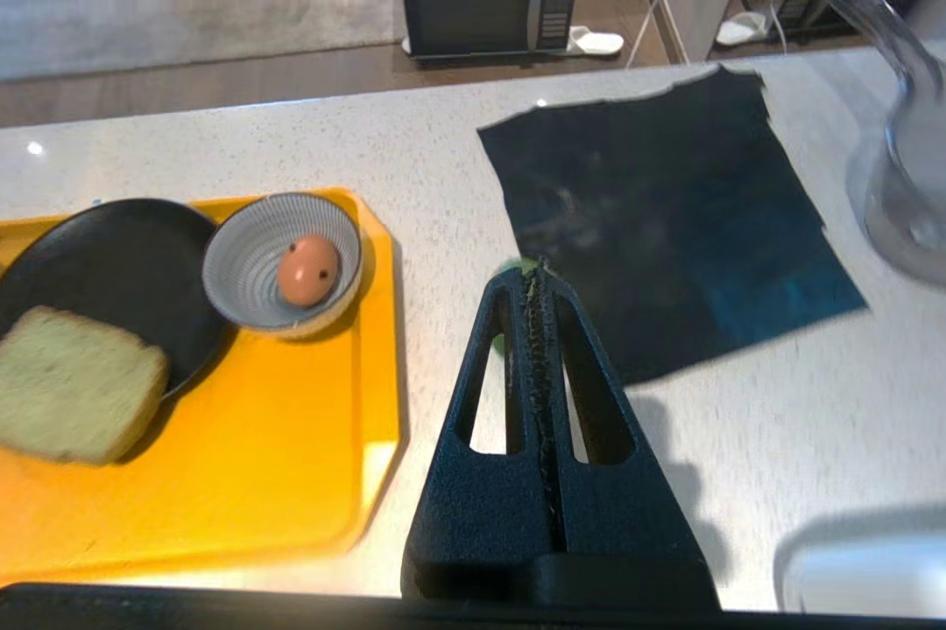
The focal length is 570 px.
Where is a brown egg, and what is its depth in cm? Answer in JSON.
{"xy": [305, 276], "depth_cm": 41.3}
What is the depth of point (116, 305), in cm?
44.7
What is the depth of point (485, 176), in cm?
49.5
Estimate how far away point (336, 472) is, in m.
0.397
